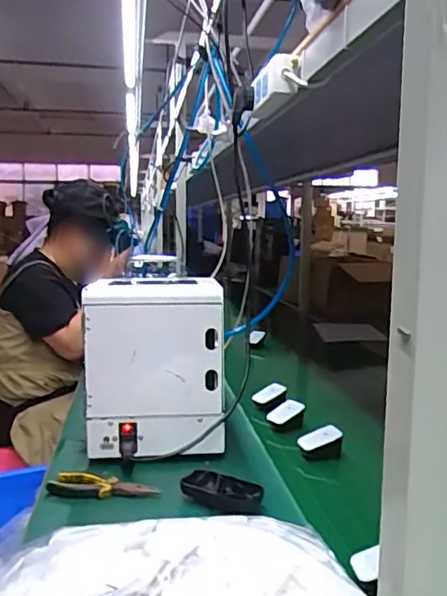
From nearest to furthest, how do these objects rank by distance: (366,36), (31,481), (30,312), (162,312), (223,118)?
1. (366,36)
2. (162,312)
3. (31,481)
4. (223,118)
5. (30,312)

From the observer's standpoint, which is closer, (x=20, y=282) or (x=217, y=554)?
(x=217, y=554)

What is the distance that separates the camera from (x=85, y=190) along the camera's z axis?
1582 millimetres

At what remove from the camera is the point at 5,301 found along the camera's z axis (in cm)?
151.4

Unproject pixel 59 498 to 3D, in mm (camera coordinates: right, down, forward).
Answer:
(-224, 273, 762)

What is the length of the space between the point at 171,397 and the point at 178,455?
0.295ft

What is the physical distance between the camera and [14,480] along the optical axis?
3.572 ft

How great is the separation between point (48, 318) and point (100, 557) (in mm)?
1030

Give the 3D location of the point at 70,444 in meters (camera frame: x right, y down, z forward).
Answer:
(-0.265, 0.255, 0.968)

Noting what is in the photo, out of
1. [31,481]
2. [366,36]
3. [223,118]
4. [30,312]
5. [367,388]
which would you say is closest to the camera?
[366,36]

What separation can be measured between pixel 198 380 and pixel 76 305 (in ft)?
2.387

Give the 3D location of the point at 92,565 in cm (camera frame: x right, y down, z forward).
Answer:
(-12.0, 24.4, 51.1)

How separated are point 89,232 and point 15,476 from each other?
0.656m

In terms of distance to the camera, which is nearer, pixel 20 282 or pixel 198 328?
pixel 198 328

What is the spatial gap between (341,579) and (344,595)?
16 mm

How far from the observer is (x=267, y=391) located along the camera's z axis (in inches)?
45.27

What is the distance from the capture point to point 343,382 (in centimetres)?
205.8

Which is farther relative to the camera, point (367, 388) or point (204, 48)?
point (367, 388)

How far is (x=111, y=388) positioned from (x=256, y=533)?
38.3 centimetres

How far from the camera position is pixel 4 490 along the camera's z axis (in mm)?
1082

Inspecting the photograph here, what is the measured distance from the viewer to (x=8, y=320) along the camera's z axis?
4.995 ft

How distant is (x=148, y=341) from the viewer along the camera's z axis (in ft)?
2.782

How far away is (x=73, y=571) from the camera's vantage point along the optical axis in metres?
0.509
